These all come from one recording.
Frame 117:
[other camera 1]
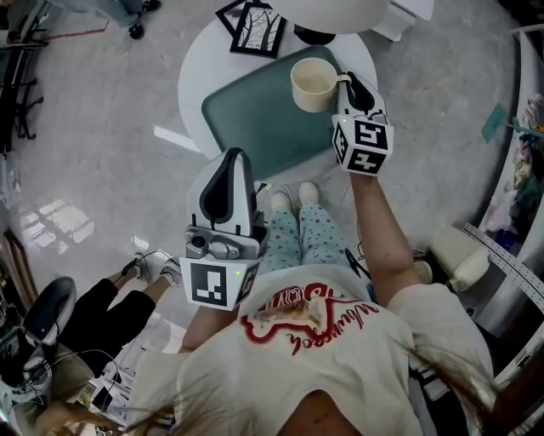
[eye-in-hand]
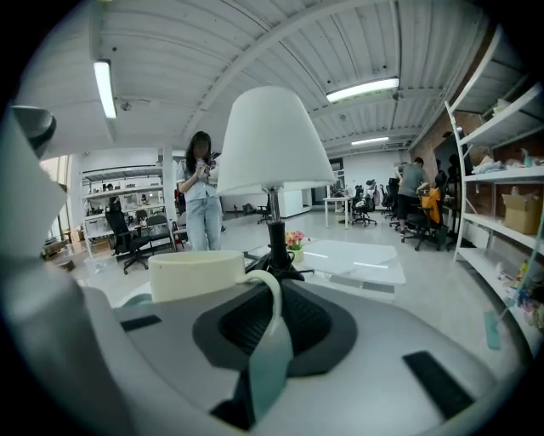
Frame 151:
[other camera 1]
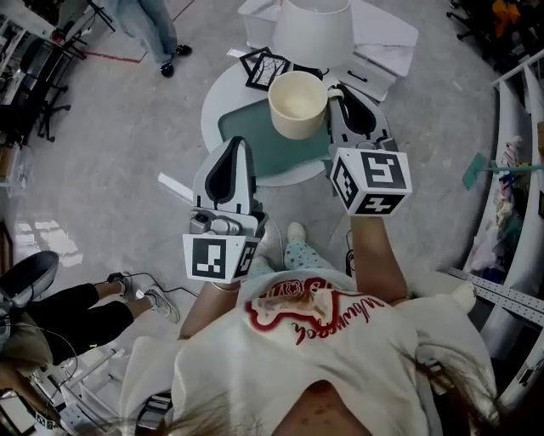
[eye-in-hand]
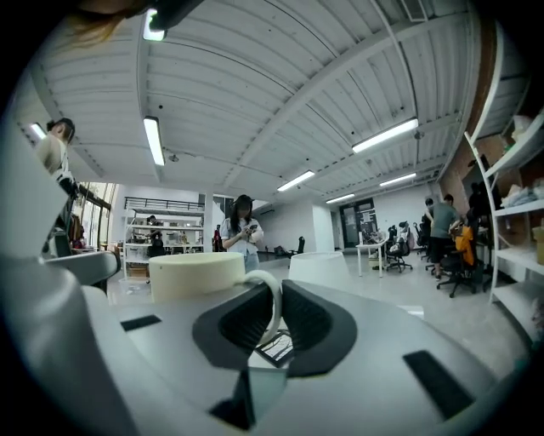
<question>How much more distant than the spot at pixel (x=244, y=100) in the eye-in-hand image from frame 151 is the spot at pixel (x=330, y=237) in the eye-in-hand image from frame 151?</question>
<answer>4.31 metres</answer>
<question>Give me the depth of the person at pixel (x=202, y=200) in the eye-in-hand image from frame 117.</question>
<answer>1.15 metres</answer>
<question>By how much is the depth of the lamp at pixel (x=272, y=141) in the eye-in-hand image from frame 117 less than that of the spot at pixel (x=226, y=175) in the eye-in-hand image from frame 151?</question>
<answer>3.47 metres</answer>
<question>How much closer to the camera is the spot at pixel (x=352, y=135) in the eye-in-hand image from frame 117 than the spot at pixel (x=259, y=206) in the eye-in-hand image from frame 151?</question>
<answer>2.19 metres</answer>
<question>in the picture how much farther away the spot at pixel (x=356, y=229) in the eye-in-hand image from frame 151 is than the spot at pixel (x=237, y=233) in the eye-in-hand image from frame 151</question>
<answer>3.80 metres</answer>
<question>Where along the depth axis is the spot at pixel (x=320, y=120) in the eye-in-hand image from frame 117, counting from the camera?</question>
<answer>3.02 metres</answer>
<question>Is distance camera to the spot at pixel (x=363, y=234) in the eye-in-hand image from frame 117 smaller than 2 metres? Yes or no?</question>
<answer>no</answer>
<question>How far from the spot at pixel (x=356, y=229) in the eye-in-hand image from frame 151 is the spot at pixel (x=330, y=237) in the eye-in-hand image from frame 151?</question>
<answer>1.27 metres</answer>
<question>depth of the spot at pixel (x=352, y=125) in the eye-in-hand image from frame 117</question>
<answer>3.13 metres</answer>
